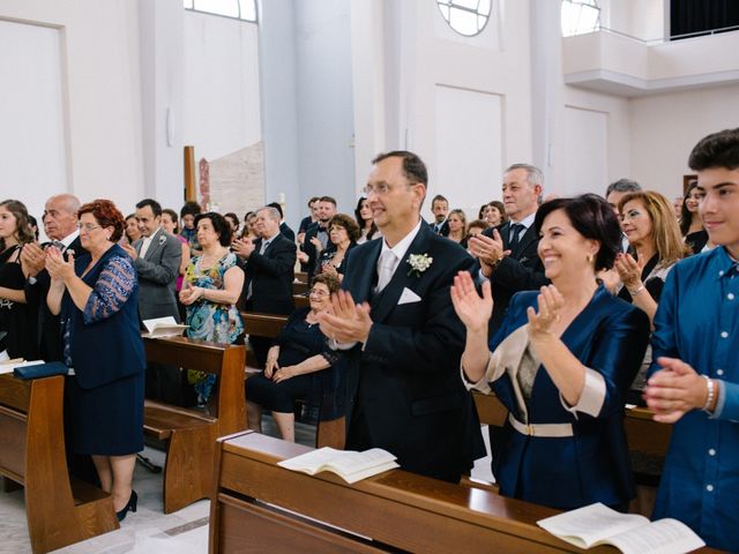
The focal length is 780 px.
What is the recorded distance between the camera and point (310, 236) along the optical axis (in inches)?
362

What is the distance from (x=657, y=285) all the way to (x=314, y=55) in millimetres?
12182

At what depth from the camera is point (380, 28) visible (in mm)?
12422

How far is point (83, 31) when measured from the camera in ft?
31.9

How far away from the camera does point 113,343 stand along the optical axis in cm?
372

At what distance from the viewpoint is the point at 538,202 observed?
434 centimetres

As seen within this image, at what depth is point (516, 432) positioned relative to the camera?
2.14 metres

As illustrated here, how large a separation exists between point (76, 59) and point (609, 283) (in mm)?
8552

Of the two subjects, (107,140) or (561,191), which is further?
(561,191)

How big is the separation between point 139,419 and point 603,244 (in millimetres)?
2588

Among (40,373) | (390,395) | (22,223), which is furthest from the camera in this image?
(22,223)

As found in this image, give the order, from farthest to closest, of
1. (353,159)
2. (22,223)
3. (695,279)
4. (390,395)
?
(353,159) → (22,223) → (390,395) → (695,279)

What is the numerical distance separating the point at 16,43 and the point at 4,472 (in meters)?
6.90

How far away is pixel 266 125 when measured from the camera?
14258 mm

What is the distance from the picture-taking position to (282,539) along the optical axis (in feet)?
7.41

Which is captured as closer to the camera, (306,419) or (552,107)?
(306,419)

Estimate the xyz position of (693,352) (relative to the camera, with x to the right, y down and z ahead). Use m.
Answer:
(0.75, 0.18, 1.82)

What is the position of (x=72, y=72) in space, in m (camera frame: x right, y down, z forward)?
(-3.65, -2.52, 9.63)

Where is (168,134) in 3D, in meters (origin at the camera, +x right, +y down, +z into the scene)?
(-2.63, -1.86, 10.22)

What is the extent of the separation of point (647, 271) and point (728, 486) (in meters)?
1.79

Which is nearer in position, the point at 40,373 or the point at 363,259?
the point at 363,259

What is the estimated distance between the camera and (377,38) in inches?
487

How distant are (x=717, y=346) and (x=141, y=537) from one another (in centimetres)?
295
